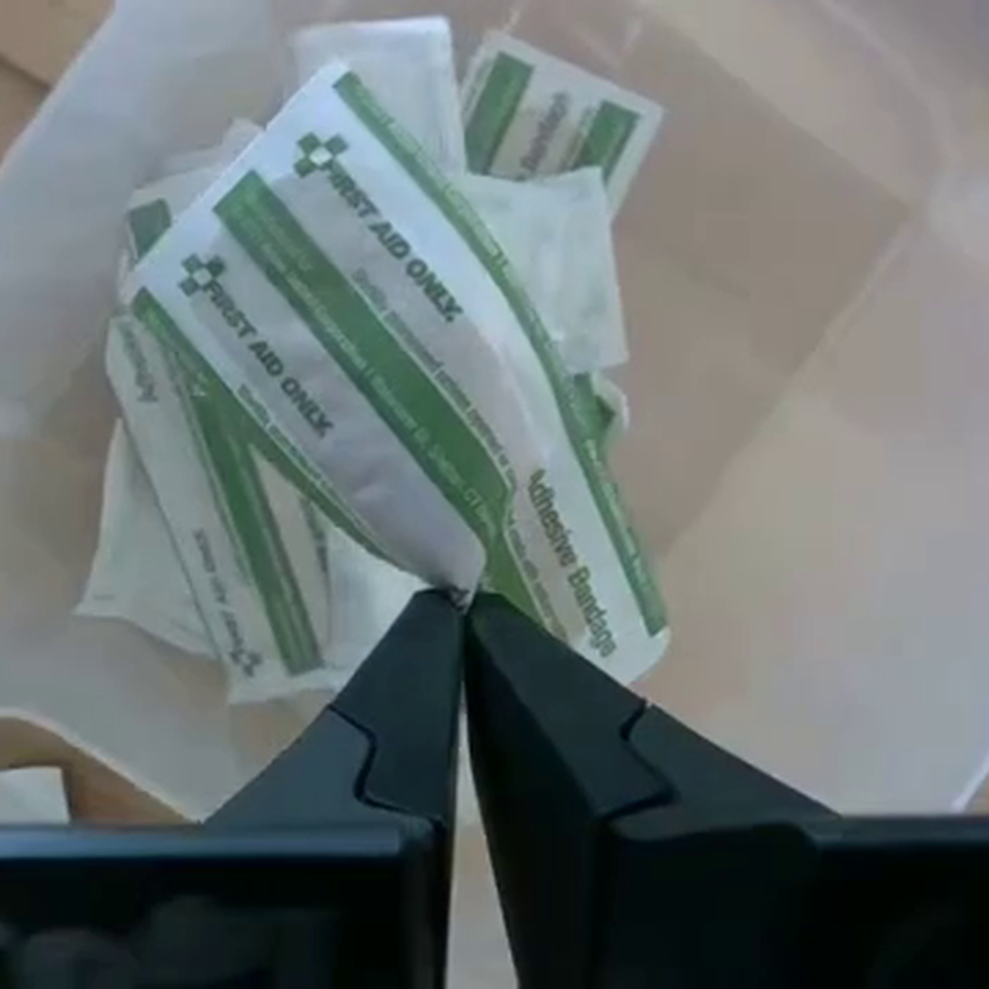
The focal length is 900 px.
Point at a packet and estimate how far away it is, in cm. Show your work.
Location: (559, 122)
Edge pixels: (466, 92), (639, 168)
Size in pixels = sqrt((639 - 466)^2 + (168 - 92)^2) = 189 px
Physical size: about 3.3 cm
Distance = focal length * physical size / size in pixels = 900 * 3.3 / 189 = 15.7 cm
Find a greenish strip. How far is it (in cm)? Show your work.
Location: (512, 72)
Edge pixels: (470, 170), (514, 57)
Size in pixels = sqrt((514 - 470)^2 + (170 - 57)^2) = 121 px
Physical size: about 2.2 cm
Distance = focal length * physical size / size in pixels = 900 * 2.2 / 121 = 16.4 cm
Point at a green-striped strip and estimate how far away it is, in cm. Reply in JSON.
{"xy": [614, 122], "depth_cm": 15.5}
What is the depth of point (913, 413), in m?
0.184
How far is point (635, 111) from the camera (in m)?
0.155
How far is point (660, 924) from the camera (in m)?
0.053
